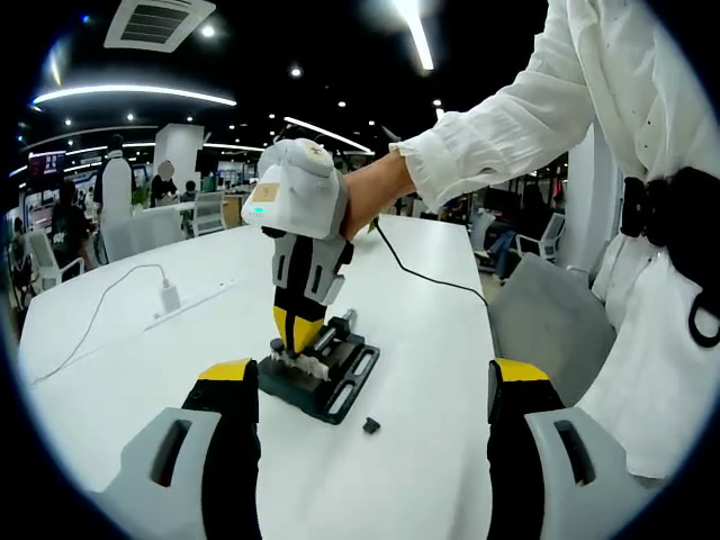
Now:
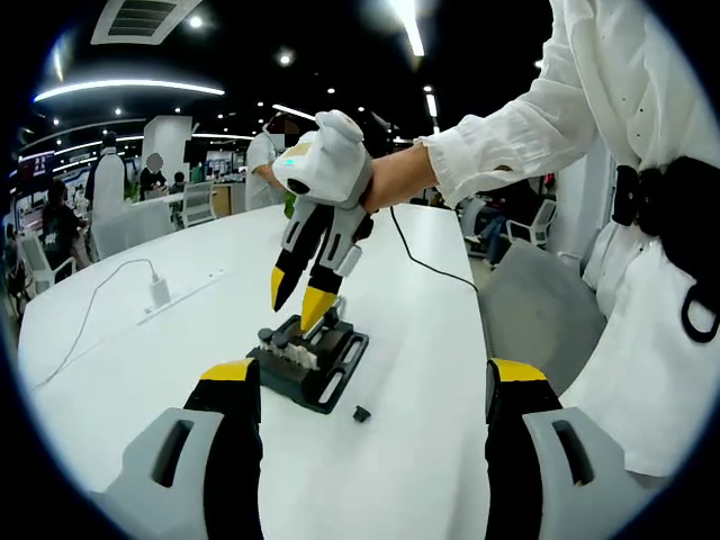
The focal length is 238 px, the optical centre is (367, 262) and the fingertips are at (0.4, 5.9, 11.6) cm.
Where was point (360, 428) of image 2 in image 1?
[369, 438]
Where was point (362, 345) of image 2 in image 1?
[373, 358]
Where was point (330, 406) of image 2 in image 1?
[340, 417]
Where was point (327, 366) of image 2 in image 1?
[338, 377]
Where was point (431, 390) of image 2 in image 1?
[440, 403]
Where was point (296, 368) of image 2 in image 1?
[308, 378]
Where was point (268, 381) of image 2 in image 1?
[277, 390]
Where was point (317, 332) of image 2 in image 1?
[328, 344]
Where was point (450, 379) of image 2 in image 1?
[459, 392]
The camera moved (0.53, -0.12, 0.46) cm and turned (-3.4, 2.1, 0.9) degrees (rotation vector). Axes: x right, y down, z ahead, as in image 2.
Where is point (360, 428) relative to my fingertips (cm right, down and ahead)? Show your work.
Same point in image 1: (369, 438)
Lens distortion: too large to triangulate
Estimated depth ≈ 20.6 cm
Right of the camera ≈ -0.7 cm
Down from the camera ≈ 17.5 cm
Offset = (right, down, depth) - fingertips = (-0.7, 17.5, 20.6) - (0.4, 5.9, 11.6) = (-1.1, 11.6, 9.0) cm
Between the fingers? no
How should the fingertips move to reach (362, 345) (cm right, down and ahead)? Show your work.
Same point in image 1: (373, 358)
Lens distortion: small
Without the rotation = (373, 358) rotated by (3.4, -2.1, -0.9) degrees = (366, 342)
Shift in x = 366 - 362 = 4 px, too small to triangulate
Estimated depth ≈ 32.8 cm
Right of the camera ≈ -0.6 cm
Down from the camera ≈ 12.0 cm
Offset = (right, down, depth) - fingertips = (-0.6, 12.0, 32.8) - (0.4, 5.9, 11.6) = (-1.0, 6.1, 21.2) cm
Between the fingers? no
